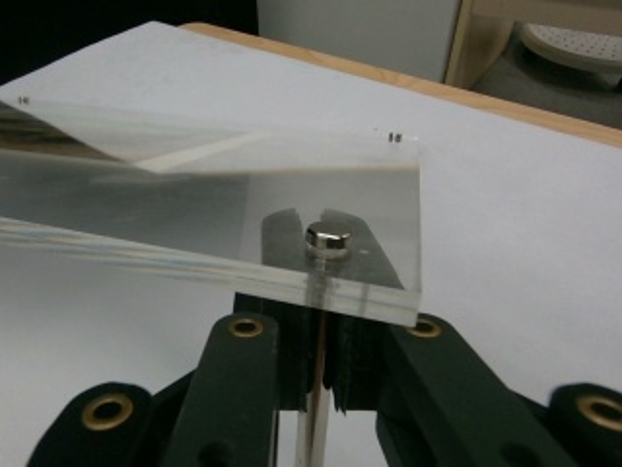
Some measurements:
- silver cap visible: true
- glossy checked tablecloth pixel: can't see any glossy checked tablecloth
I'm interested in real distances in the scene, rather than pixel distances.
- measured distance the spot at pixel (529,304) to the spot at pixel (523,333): 1.7 centimetres
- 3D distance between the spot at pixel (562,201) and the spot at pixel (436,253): 8.5 centimetres
